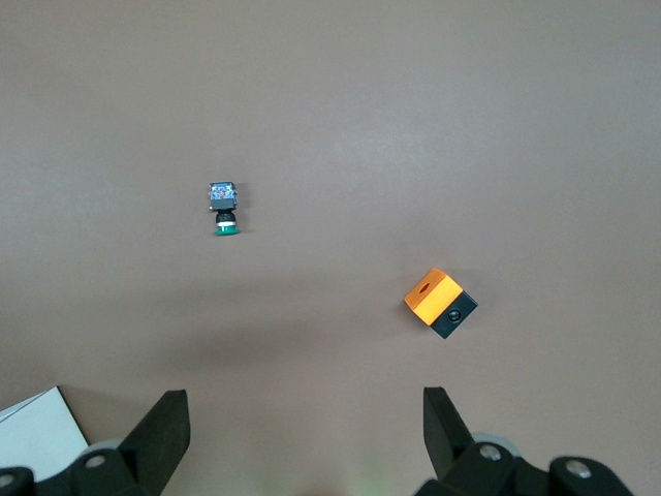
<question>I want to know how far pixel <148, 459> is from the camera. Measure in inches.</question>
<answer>Its depth is about 4.7 inches.</answer>
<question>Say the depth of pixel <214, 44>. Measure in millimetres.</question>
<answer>It's about 599 millimetres away.</answer>
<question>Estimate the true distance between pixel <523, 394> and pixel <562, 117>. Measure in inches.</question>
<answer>Roughly 17.9 inches in a straight line.</answer>
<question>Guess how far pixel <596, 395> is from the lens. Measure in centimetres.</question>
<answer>Roughly 67.3 centimetres.</answer>
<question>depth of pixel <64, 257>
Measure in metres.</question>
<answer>It's 0.635 metres away.</answer>
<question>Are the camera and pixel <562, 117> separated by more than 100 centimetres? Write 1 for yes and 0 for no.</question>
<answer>0</answer>
